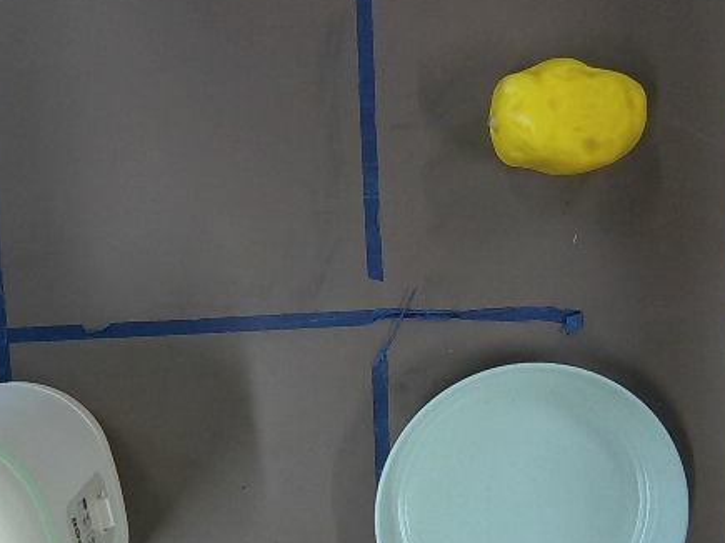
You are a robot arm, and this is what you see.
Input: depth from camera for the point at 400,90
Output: around 497 mm
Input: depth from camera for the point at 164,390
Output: around 497 mm
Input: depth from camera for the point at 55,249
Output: around 490 mm
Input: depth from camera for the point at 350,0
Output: around 493 mm
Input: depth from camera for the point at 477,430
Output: around 498 mm
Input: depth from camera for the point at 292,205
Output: around 496 mm
